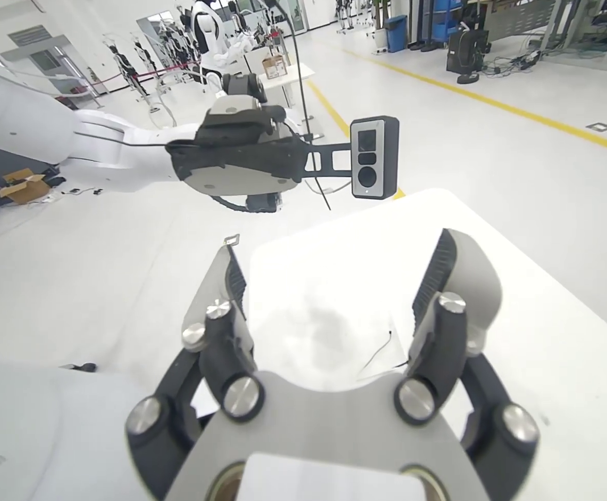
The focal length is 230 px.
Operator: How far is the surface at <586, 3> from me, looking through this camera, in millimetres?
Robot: 1958 mm
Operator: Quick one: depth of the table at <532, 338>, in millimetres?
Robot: 348 mm
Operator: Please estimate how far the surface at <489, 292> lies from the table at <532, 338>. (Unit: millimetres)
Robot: 445 mm
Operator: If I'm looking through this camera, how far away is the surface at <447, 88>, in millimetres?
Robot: 2612 mm
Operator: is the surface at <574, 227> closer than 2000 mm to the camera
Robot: yes
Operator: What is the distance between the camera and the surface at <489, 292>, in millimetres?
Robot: 69 mm
